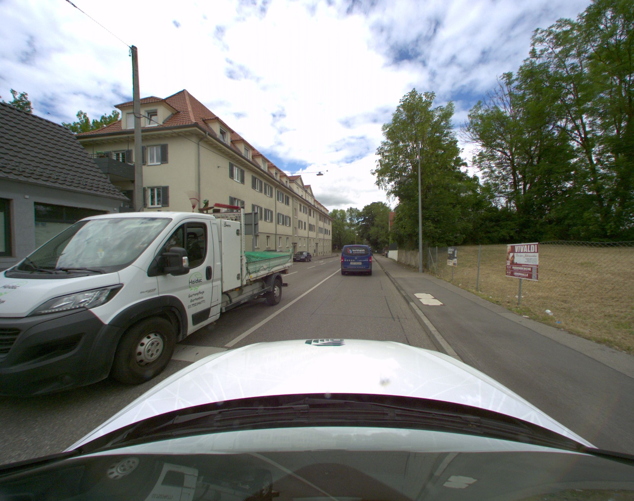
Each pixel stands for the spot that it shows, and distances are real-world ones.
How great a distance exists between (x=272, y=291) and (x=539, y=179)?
23.4 meters

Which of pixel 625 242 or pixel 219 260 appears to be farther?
pixel 625 242

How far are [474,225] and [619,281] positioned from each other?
15974mm

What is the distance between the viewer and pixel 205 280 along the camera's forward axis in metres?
3.80

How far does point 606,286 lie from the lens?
6.52 meters

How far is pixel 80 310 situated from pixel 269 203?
2630 centimetres

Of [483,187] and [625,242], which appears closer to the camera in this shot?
[625,242]

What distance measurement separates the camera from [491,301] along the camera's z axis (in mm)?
6189

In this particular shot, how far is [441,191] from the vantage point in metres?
17.3

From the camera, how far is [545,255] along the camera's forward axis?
482 inches

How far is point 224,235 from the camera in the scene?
170 inches

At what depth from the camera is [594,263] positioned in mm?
8859

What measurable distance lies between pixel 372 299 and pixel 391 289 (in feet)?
7.06

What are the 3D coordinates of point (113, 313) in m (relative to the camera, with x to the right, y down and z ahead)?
(-2.15, 0.66, 2.45)

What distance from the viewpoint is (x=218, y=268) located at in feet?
13.5

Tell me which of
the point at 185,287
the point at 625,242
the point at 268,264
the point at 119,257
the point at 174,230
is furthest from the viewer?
the point at 625,242

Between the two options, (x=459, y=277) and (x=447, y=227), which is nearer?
(x=459, y=277)

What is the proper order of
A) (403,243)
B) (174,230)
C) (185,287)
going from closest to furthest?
(185,287), (174,230), (403,243)

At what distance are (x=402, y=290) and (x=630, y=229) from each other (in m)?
15.8

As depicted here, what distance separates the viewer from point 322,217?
60.5 m

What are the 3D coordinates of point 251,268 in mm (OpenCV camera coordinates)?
(-1548, 432, 5261)

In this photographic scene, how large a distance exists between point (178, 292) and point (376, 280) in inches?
378

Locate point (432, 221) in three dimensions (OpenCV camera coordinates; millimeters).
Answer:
(8036, -1980, 17139)
